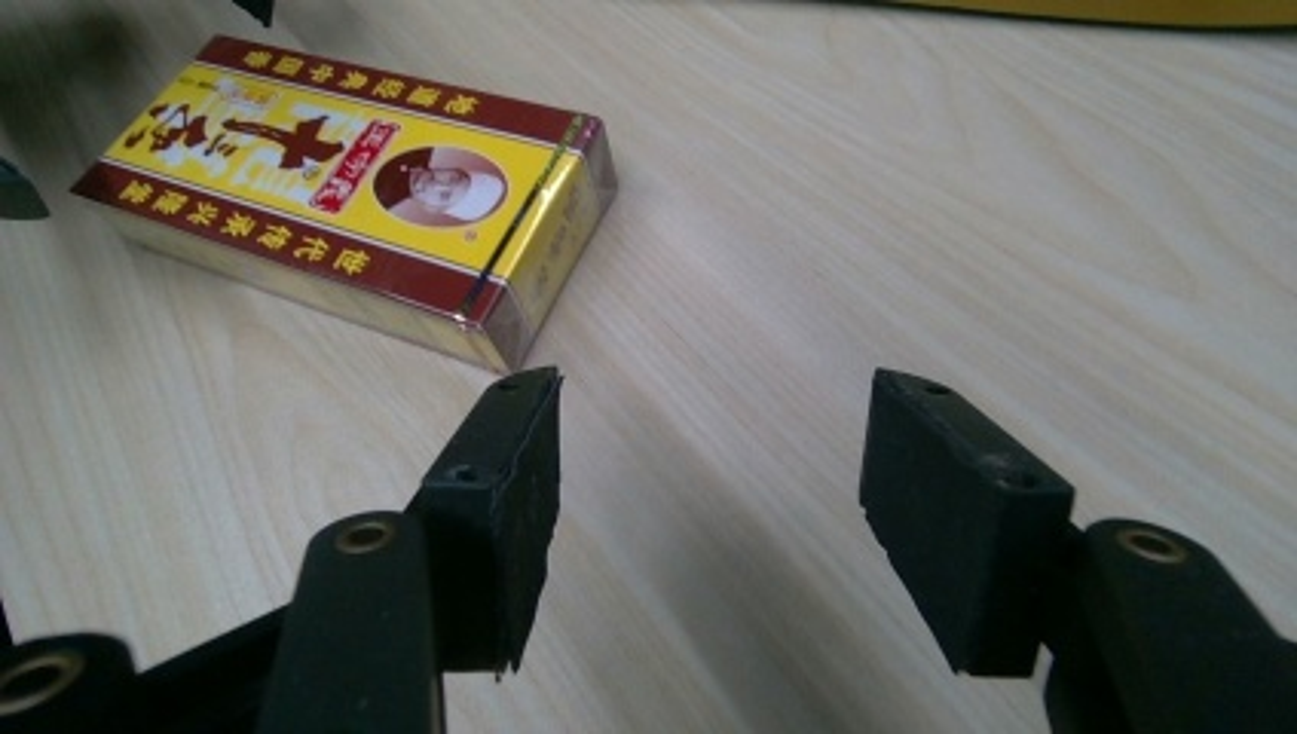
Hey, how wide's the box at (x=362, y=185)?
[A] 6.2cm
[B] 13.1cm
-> [A] 6.2cm
